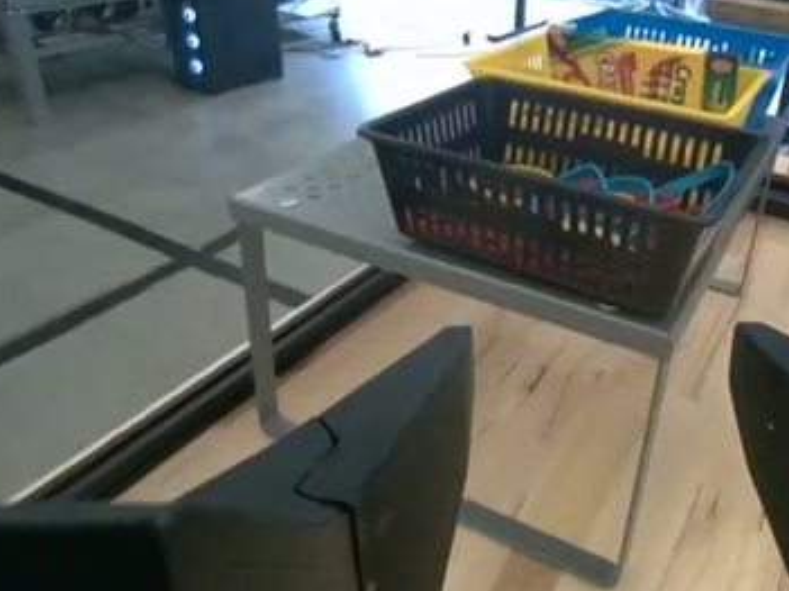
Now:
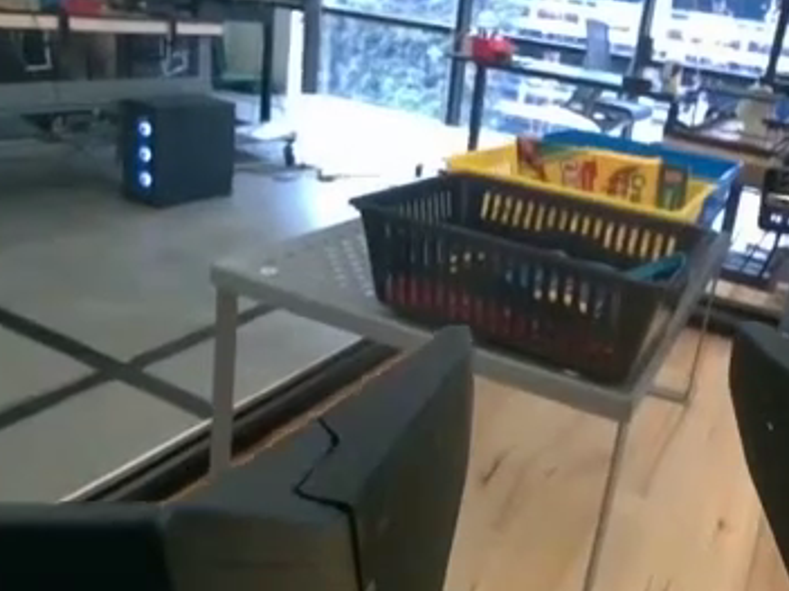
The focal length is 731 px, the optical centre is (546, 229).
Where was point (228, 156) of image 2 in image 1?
[273, 37]
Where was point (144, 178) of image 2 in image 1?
[195, 66]
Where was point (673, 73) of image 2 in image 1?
out of view
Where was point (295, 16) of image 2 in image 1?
out of view
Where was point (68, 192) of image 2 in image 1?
[125, 83]
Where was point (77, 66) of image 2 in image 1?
out of view
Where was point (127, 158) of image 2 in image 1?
[175, 46]
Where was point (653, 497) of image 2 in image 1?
[704, 400]
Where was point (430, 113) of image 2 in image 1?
out of view
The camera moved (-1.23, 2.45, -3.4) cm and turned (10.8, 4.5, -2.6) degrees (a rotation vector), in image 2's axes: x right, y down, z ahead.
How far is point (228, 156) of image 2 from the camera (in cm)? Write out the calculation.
Same point in image 1: (273, 37)
Lens distortion: small
With the camera's turn undone = (273, 37) rotated by (-10.8, -4.5, 2.6) degrees = (222, 162)
Disparity in x = 222 - 228 = -6 px, too small to triangulate
Estimated depth: about 367.5 cm
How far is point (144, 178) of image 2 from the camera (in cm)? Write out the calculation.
Same point in image 1: (195, 66)
Lens distortion: small
With the camera's turn undone = (195, 66) rotated by (-10.8, -4.5, 2.6) degrees = (137, 186)
Disparity in y = 186 - 178 = 8 px, too small to triangulate
Estimated depth: about 340.6 cm
